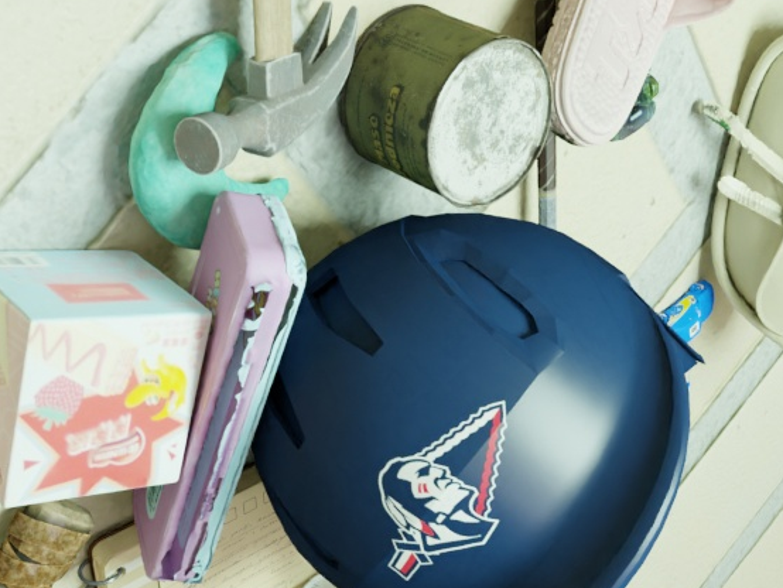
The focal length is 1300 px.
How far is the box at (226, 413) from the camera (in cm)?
65.3
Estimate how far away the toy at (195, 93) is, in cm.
63.3
